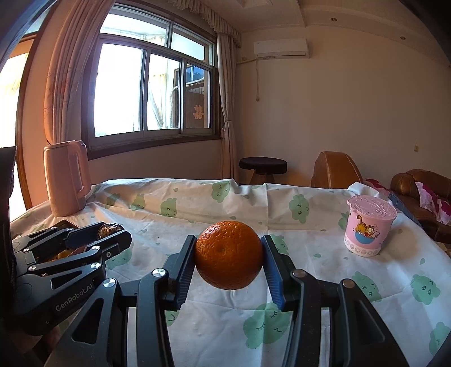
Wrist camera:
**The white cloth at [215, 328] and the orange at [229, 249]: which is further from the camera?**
the white cloth

